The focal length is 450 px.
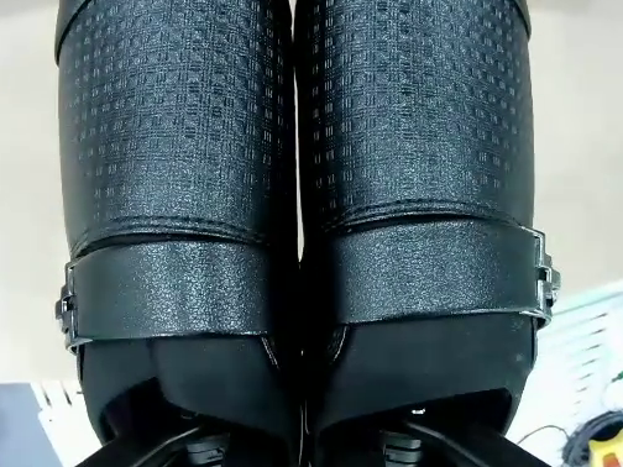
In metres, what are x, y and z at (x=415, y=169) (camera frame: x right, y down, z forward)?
(0.023, -0.014, 0.098)

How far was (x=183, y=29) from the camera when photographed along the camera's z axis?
0.093 meters

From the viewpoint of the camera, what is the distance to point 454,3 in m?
0.100

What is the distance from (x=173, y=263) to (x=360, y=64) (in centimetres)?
6.3

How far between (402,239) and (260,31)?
0.202 feet

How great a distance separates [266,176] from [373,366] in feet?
0.166

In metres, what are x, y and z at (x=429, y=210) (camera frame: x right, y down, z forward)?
(0.026, -0.005, 0.097)

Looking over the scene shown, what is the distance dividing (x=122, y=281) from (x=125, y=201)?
0.017 meters

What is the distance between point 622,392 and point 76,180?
83.2 cm

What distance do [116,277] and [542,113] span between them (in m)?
0.339

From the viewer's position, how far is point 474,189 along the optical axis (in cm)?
9.9

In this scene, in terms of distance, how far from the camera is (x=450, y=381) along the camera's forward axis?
0.094m

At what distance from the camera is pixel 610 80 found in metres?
0.323

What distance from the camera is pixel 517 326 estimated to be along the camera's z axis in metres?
0.098

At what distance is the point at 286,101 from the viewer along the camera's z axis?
0.373 feet

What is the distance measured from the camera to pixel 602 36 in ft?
1.015

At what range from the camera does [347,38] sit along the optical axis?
0.103m

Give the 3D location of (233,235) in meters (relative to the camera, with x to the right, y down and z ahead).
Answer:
(-0.017, 0.000, 0.097)
